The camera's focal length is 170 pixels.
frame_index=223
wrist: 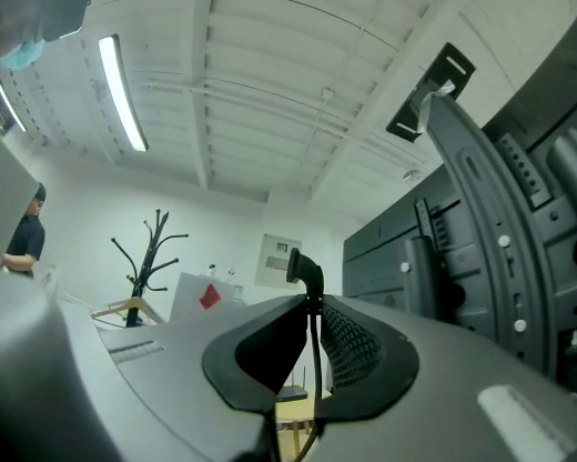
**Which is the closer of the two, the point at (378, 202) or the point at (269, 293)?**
The point at (269, 293)

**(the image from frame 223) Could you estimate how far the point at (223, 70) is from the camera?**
3.2 feet

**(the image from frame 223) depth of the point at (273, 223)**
6.7 feet

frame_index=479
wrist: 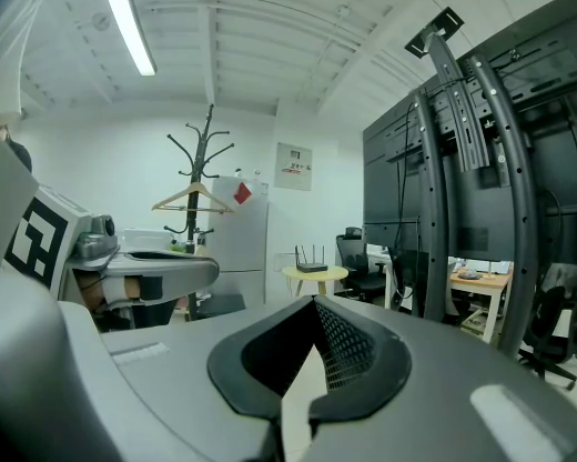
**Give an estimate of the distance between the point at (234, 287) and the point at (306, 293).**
3.1 feet

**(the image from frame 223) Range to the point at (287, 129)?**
4.8 feet

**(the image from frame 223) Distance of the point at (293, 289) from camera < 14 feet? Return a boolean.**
True

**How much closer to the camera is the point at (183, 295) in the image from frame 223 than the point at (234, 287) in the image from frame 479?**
0.9 feet

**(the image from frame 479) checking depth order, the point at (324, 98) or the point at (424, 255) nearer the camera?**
The point at (424, 255)

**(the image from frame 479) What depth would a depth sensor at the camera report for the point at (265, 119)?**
6.7 feet

